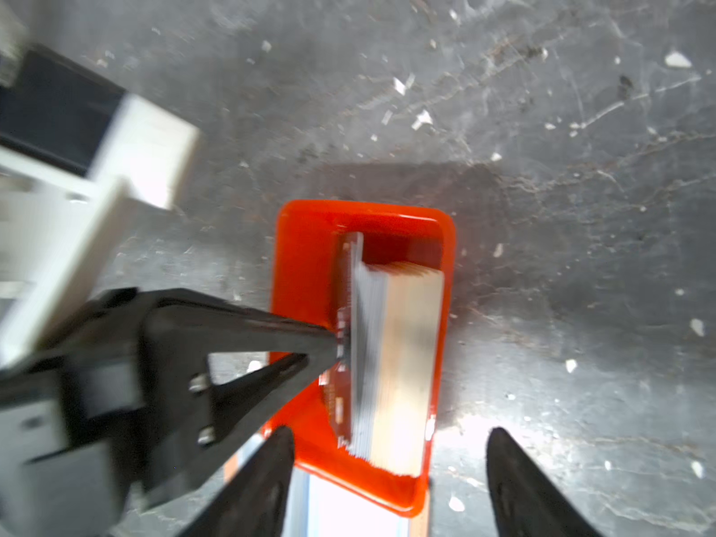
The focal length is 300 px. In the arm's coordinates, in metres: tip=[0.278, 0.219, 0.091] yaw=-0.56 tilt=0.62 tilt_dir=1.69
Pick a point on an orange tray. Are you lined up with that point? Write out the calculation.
Orange tray: at (300, 256)
Where the gripper would land if it went straight down: (423, 395)
Gap right in the picture ≈ -0.075 m
Gap up in the picture ≈ 0.058 m
Picture right, in the arm's axes = (cos(yaw), sin(yaw)) = (cos(-0.56), sin(-0.56)) = (0.847, -0.531)
Picture up, in the arm's axes = (-sin(yaw), cos(yaw)) = (0.531, 0.847)
Move = gap right * picture right + gap up * picture up = -0.075 * (0.847, -0.531) + 0.058 * (0.531, 0.847) = (-0.033, 0.089) m
New position = tip + move = (0.278, 0.219) + (-0.033, 0.089) = (0.245, 0.308) m
Distance to move = sqrt((-0.033)^2 + 0.089^2) = 0.095 m
Lined up (within 0.02 m)? 0.095 >= 0.02, so no
